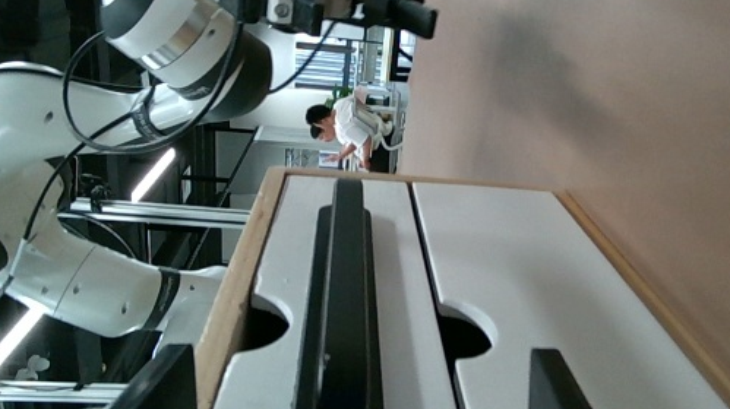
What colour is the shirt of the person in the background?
White
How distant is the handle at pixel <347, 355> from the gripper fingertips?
0.010 m
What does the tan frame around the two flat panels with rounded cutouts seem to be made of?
It seems to be made of wood.
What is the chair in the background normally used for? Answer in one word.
Sitting
